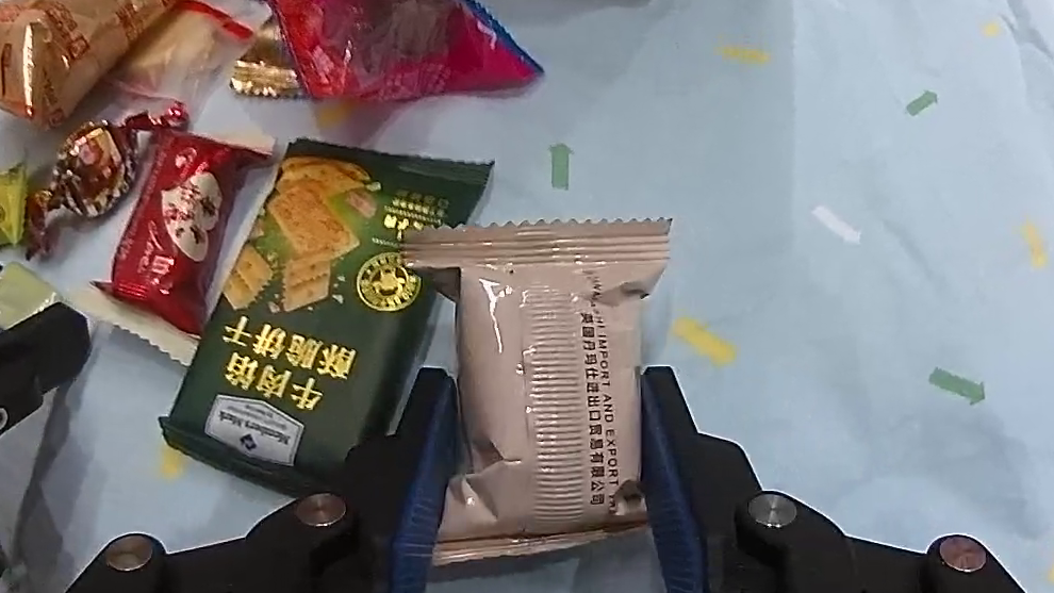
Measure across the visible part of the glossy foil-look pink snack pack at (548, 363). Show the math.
Actual size ≈ 5.3 cm
Opposite edges: (535, 222), (565, 536)
Apparent size = √((565 - 535)² + (536 - 222)²) = 315 px
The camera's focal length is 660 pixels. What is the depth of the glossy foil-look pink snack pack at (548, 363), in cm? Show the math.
Depth = focal length · actual size / apparent size = 660 · 5.3 / 315 = 11.1 cm
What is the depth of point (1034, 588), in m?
0.10
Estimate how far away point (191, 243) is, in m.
0.14
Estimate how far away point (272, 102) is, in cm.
17.3
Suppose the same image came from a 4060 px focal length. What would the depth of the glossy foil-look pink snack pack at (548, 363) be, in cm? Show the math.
Depth = focal length · actual size / apparent size = 4060 · 5.3 / 315 = 68.3 cm
